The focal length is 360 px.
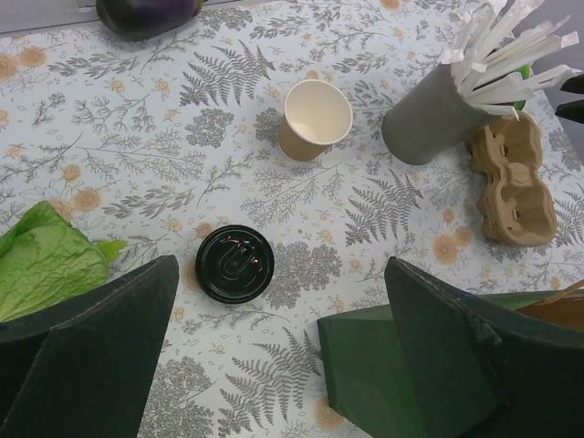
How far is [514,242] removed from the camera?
50.9 centimetres

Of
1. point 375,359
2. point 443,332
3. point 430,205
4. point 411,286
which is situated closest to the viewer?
point 443,332

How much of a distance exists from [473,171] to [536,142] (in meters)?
0.097

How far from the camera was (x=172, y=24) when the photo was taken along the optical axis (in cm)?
48.2

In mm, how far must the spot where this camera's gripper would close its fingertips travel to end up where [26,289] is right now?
233

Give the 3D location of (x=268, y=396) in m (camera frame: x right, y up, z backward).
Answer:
(-0.019, -0.210, -0.430)

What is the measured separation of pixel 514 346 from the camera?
0.067 m

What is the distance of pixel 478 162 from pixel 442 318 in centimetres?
54.2

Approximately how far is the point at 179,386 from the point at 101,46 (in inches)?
17.70

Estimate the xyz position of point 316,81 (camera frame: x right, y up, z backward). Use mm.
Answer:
(39, 174, -443)

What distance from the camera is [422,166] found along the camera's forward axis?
0.569m

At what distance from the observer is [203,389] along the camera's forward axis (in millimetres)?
413

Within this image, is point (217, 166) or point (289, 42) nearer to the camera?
point (217, 166)

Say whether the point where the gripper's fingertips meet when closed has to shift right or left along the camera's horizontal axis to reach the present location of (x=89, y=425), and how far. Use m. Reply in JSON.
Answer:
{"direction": "left", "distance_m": 0.046}

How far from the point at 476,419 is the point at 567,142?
2.599 ft

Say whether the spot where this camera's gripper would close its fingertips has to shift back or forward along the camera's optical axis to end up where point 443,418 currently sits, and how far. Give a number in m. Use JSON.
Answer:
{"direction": "back", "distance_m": 0.053}

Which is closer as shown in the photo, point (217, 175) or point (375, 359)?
point (375, 359)

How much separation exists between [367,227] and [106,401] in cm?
45.9

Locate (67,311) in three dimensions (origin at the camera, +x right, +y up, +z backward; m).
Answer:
(-0.053, -0.022, -0.087)

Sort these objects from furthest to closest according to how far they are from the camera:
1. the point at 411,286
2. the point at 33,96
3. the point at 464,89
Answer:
the point at 33,96
the point at 464,89
the point at 411,286

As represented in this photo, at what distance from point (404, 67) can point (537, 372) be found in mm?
639

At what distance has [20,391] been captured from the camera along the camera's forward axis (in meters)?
0.062

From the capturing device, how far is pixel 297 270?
0.476 meters

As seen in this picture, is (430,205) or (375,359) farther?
(430,205)

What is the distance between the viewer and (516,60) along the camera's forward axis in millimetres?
436

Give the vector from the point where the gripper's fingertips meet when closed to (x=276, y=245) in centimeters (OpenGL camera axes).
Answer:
(-0.9, -1.2, -32.8)

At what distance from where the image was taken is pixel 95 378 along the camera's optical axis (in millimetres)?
87
